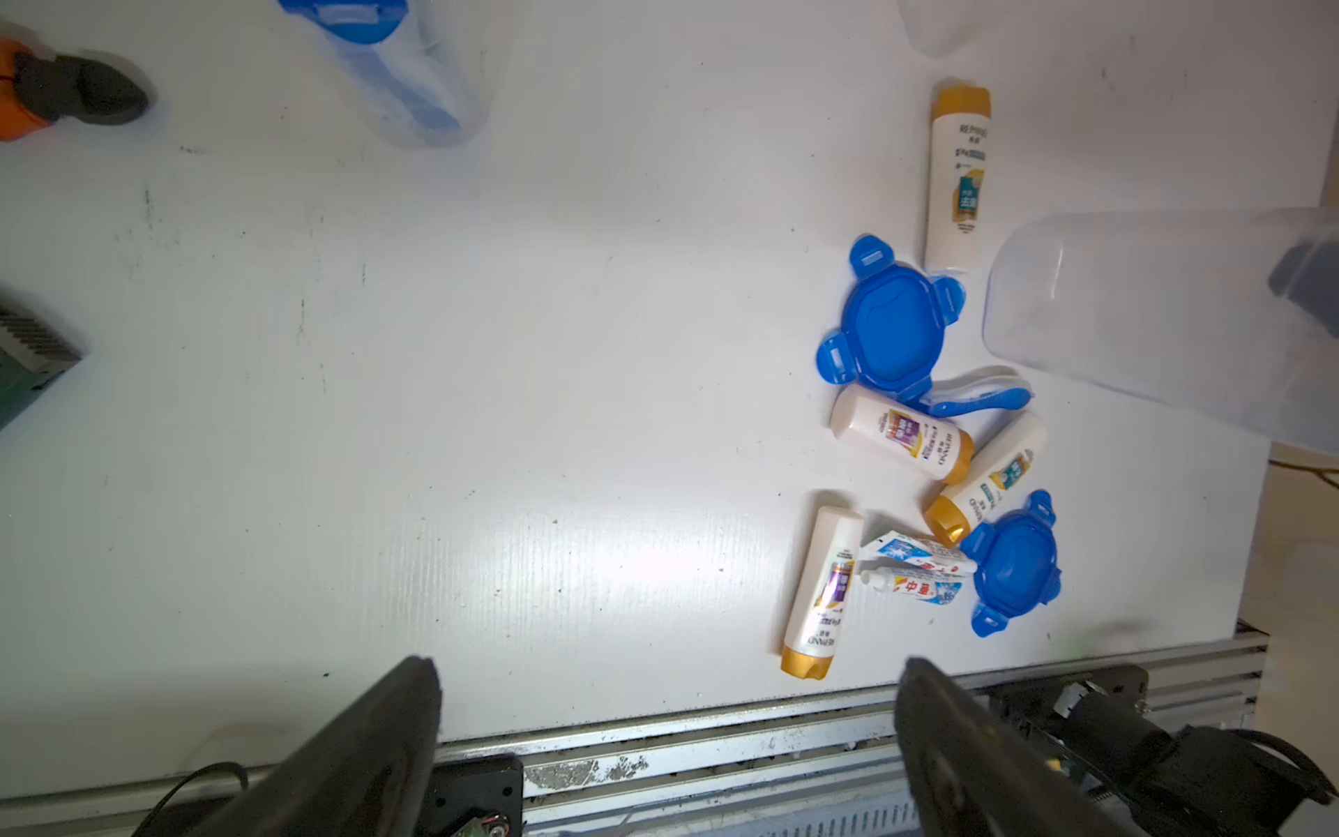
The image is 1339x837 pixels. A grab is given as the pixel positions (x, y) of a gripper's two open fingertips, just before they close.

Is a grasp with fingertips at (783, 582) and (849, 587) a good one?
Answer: Yes

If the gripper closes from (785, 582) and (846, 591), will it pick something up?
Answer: Yes

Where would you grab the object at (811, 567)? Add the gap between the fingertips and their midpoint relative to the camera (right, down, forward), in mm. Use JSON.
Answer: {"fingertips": [[779, 576], [854, 591]], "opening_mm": 67, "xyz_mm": [113, 118, 353]}

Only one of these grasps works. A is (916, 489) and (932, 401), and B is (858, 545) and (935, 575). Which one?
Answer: A

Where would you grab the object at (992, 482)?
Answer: [[916, 490], [934, 401]]

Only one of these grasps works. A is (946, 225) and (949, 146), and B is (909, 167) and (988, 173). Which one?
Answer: B

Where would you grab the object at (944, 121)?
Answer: [[905, 180], [986, 201]]

